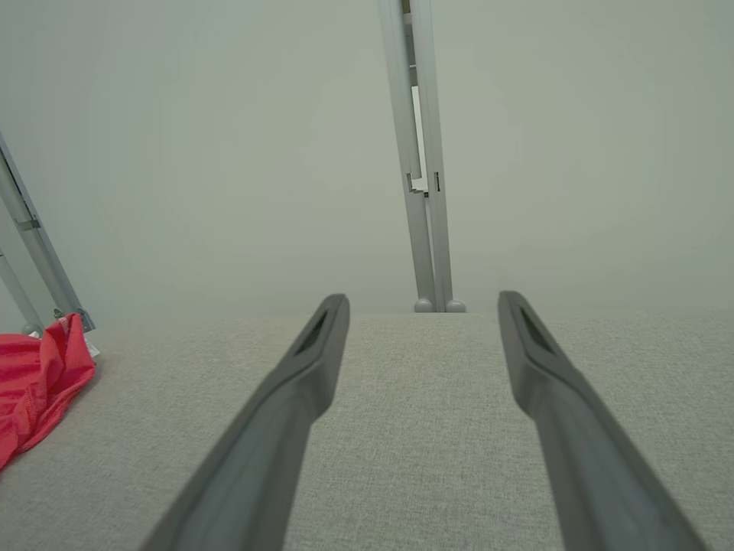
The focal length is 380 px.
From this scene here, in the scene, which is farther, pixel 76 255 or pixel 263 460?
pixel 76 255

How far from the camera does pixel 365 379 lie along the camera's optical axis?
0.368 metres

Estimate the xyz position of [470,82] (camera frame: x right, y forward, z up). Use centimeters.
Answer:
(17.3, 60.9, 32.2)

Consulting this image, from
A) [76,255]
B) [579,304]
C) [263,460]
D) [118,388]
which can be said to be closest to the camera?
[263,460]

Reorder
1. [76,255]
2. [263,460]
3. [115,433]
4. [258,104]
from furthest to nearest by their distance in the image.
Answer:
[76,255]
[258,104]
[115,433]
[263,460]

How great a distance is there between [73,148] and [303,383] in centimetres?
112.2

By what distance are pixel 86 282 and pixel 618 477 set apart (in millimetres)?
1313

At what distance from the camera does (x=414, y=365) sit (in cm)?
37.3

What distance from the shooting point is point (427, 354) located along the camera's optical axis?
1.275ft

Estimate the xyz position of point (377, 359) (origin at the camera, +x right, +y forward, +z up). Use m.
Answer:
(0.012, 0.397, -0.088)

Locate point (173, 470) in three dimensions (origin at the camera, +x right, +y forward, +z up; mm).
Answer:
(-150, 310, -152)

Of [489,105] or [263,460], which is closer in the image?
[263,460]

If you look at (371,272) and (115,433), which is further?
(371,272)

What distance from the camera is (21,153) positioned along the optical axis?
98.7 cm

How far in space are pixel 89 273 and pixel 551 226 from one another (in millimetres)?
1162

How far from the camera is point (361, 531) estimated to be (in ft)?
0.760

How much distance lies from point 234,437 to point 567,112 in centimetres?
68.2

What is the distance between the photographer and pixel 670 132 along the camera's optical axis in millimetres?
536

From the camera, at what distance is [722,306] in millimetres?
602

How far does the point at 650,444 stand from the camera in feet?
0.790

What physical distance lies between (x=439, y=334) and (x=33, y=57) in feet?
3.527

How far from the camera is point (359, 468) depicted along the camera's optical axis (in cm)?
27.4

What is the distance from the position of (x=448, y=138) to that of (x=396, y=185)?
0.432 ft
